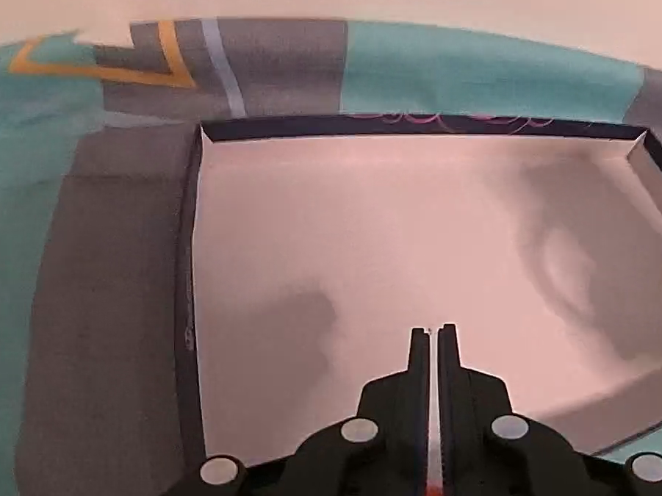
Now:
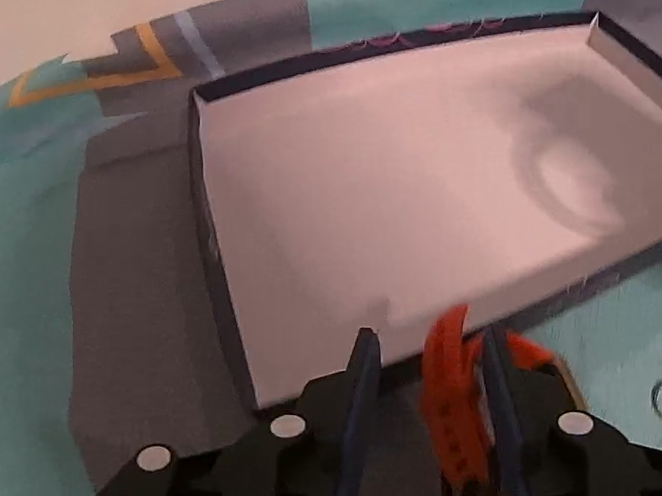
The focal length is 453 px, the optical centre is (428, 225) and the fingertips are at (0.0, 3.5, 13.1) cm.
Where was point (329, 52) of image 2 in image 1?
[359, 118]
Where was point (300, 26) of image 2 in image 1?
[333, 68]
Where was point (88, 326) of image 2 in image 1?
[43, 357]
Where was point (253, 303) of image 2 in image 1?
[220, 380]
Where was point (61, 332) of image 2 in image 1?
[14, 352]
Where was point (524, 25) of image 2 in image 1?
[570, 130]
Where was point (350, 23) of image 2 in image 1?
[388, 78]
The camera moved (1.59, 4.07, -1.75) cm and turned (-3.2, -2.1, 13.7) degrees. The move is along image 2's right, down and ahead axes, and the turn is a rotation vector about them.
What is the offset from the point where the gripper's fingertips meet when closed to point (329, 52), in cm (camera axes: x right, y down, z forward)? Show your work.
Match in image 1: (359, 118)
Lens distortion: too large to triangulate
Depth ≈ 24.6 cm
Right of the camera ≈ -5.8 cm
Down from the camera ≈ -10.1 cm
Offset = (right, down, depth) - fingertips = (-5.8, -10.1, 24.6) - (0.0, 3.5, 13.1) = (-5.8, -13.6, 11.5) cm
Is that point where the fingertips would close? no
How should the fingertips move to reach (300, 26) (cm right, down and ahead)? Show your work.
Match in image 1: (333, 68)
Lens distortion: too large to triangulate
Depth ≈ 29.1 cm
Right of the camera ≈ -9.2 cm
Down from the camera ≈ -14.2 cm
Offset = (right, down, depth) - fingertips = (-9.2, -14.2, 29.1) - (0.0, 3.5, 13.1) = (-9.2, -17.7, 16.0) cm
Is that point where the fingertips would close? no
